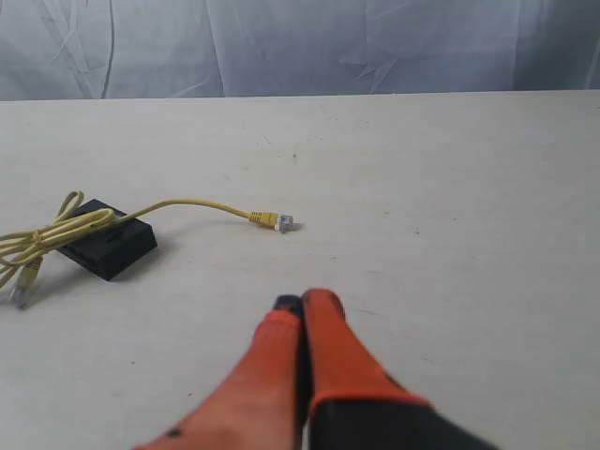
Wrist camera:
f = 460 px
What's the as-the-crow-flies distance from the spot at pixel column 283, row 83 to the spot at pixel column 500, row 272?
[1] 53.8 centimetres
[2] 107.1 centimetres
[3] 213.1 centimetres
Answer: 1
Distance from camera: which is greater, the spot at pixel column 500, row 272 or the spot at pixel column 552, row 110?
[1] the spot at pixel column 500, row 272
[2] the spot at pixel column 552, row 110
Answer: 2
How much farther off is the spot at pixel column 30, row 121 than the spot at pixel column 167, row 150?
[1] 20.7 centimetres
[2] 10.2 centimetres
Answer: 2
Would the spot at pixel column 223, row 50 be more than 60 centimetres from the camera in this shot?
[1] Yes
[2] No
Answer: 1
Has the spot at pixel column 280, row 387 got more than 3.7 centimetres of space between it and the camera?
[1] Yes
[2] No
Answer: 1
